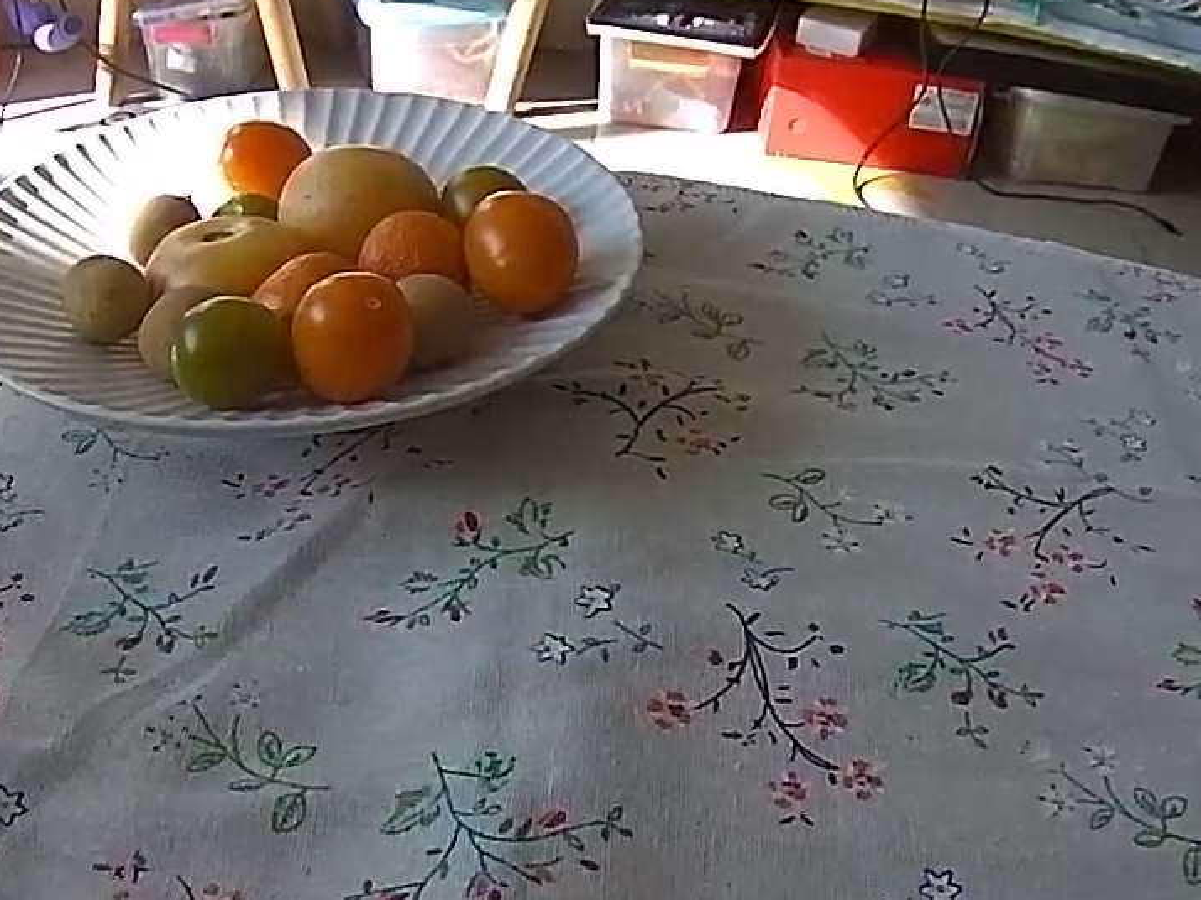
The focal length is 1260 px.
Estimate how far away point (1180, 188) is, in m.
1.314
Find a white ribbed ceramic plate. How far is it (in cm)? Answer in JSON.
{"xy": [71, 207], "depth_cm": 36.2}
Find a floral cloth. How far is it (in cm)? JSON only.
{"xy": [622, 761], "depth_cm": 26.0}
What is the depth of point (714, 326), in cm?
39.0
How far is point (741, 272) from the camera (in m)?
0.418
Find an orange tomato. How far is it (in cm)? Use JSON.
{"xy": [351, 328], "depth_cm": 28.3}
